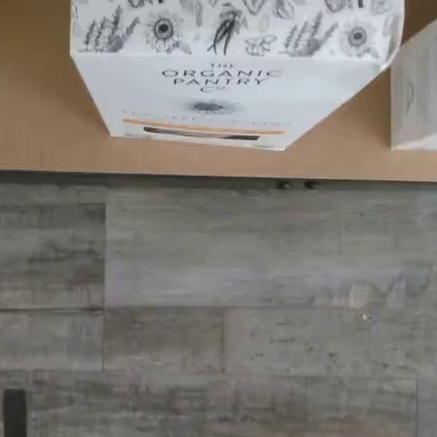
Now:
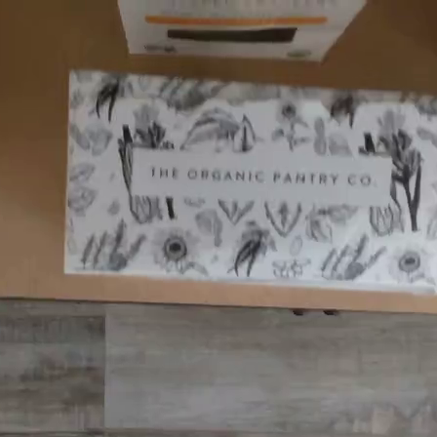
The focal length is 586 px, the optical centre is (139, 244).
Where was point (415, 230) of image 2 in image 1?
[361, 6]
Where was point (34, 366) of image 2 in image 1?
[41, 249]
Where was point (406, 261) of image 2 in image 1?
[354, 36]
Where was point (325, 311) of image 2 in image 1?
[305, 184]
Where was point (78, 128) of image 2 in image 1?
out of view
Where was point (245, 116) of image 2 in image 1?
out of view
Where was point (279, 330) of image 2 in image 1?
[265, 214]
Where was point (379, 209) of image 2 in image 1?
out of view
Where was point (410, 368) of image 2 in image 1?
[385, 247]
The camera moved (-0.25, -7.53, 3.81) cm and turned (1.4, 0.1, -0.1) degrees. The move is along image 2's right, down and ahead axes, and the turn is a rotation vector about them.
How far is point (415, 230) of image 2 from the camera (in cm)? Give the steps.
Match in image 1: (361, 6)
Lens distortion: small
Without the rotation = (361, 6) rotated by (-1.4, -0.1, 0.1) degrees = (358, 23)
Shift in y = 23 − 230 = -207 px
Pixels from centre = 23 − 244 = -221 px
Depth = (focal length × move down − pixels from centre × move ahead) ÷ shift = (586 × (-7.53) − (-221) × 3.81) ÷ (-207) = (-4412.58 − (-842.01)) ÷ (-207) = -3570.57 ÷ (-207) = 17.2 cm
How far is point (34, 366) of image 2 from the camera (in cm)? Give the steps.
Match in image 1: (41, 249)
Lens distortion: small
Without the rotation = (41, 249) rotated by (-1.4, -0.1, 0.1) degrees = (40, 263)
Shift in y = 263 − 366 = -103 px
Pixels from centre = 263 − 244 = 19 px
Depth = (focal length × move down − pixels from centre × move ahead) ÷ shift = (586 × (-7.53) − 19 × 3.81) ÷ (-103) = (-4412.58 − 72.39) ÷ (-103) = -4484.97 ÷ (-103) = 43.5 cm
